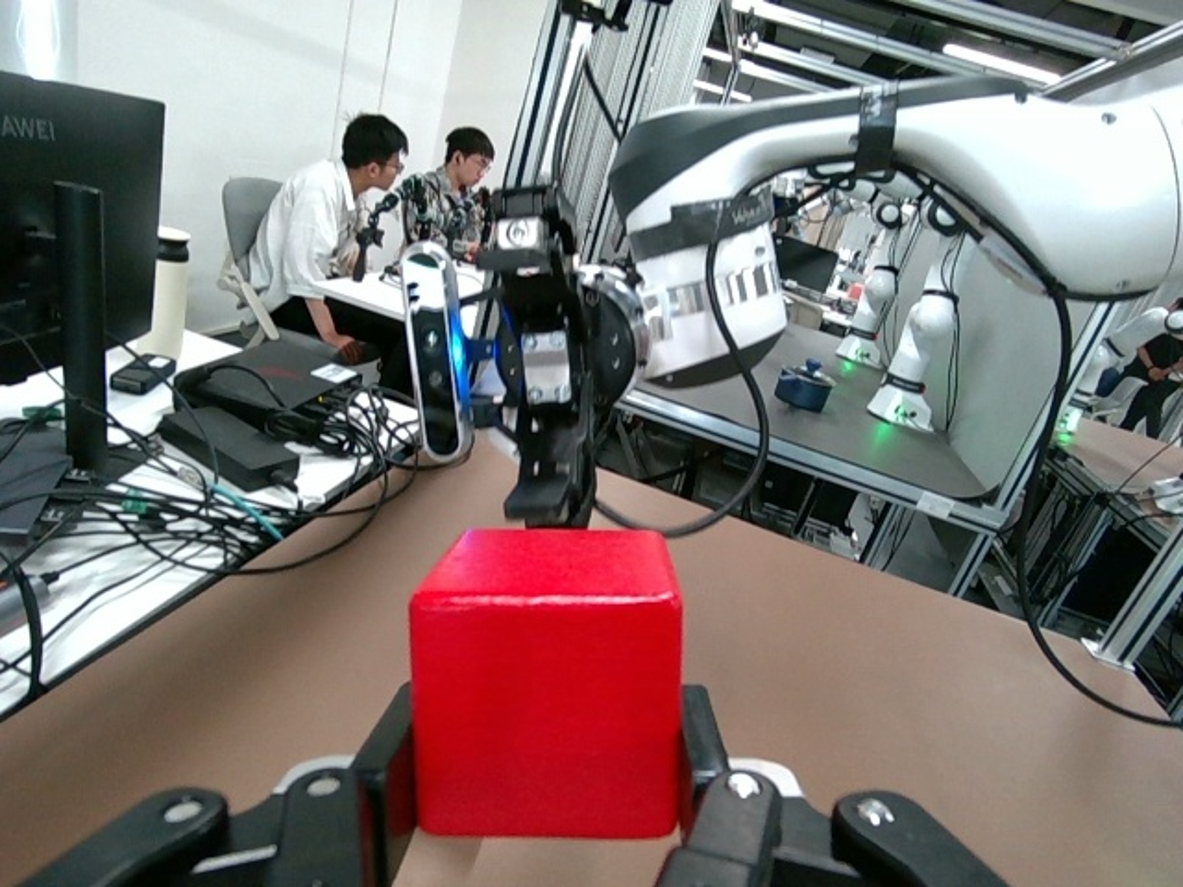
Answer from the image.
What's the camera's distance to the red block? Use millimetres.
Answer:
126 millimeters
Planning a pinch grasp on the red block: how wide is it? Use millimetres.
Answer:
48 millimeters
